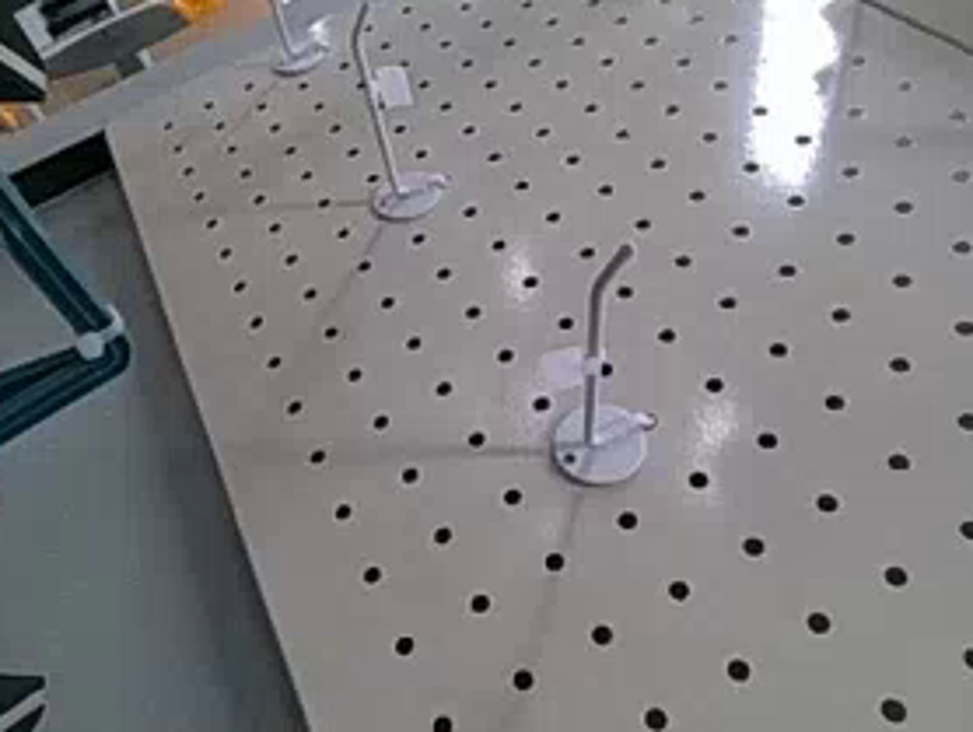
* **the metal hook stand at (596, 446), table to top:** 8.9 cm
